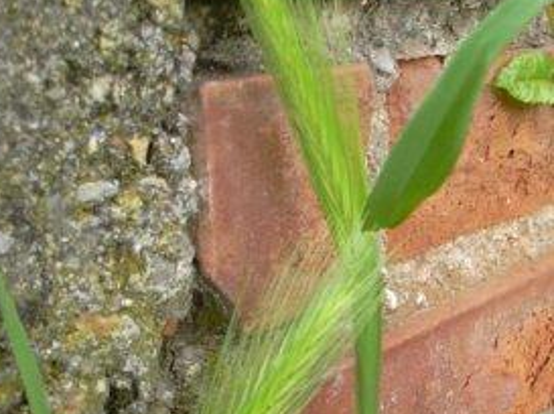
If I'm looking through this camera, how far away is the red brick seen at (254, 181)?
16.5 inches
